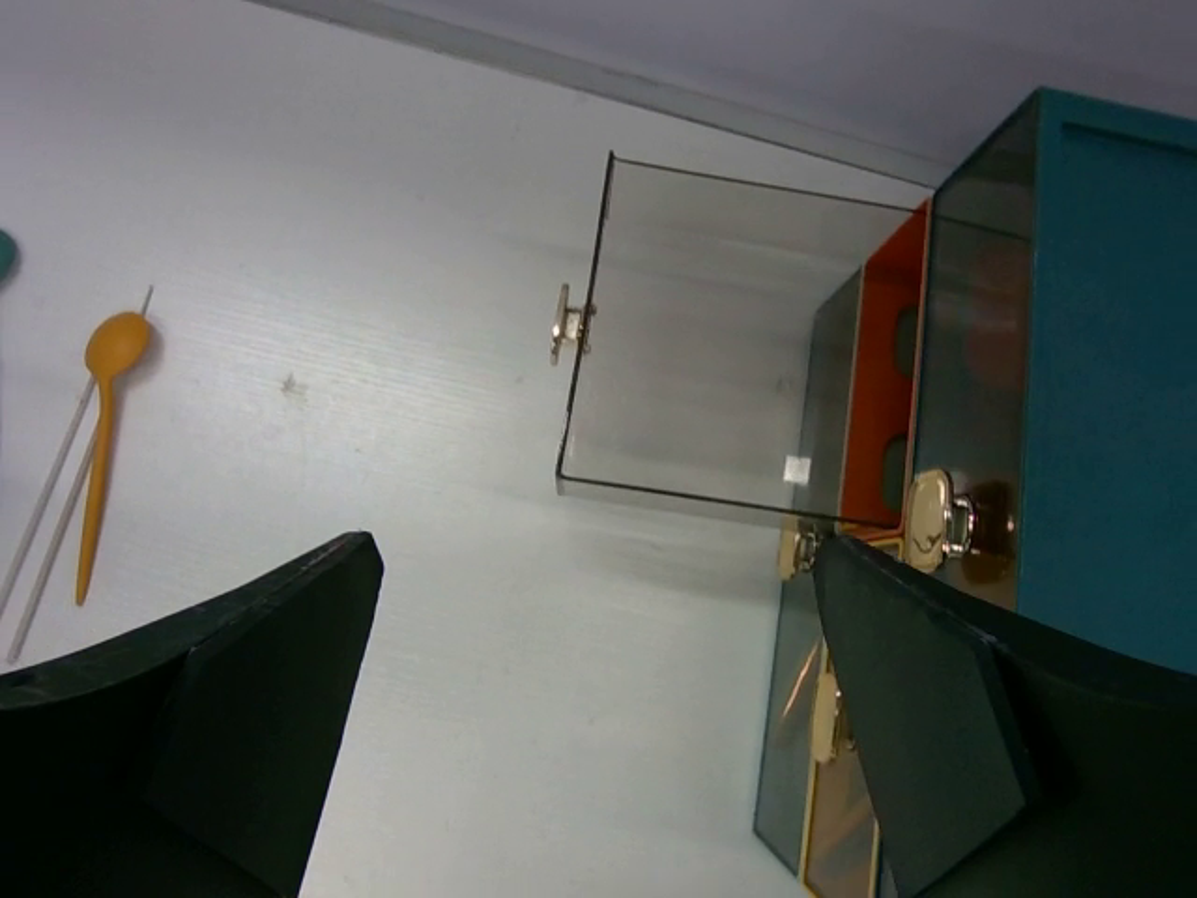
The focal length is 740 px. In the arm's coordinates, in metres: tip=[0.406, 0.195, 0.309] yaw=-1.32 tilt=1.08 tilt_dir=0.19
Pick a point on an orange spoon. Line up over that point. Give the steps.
Orange spoon: at (118, 341)
Spot straight below the gripper: (548, 589)
Error right in the picture: about -0.261 m
Error up in the picture: about 0.145 m
Picture right, in the arm's axes = (cos(yaw), sin(yaw)) = (cos(-1.32), sin(-1.32)) = (0.248, -0.969)
Picture up, in the arm's axes = (-sin(yaw), cos(yaw)) = (0.969, 0.248)
Move = error right * picture right + error up * picture up = -0.261 * (0.248, -0.969) + 0.145 * (0.969, 0.248) = (0.076, 0.289) m
Target = tip + move = (0.406, 0.195) + (0.076, 0.289) = (0.482, 0.484) m
Length of the move = sqrt(0.076^2 + 0.289^2) = 0.299 m
Lined up before the move (within 0.02 m)? 0.299 >= 0.02, so no
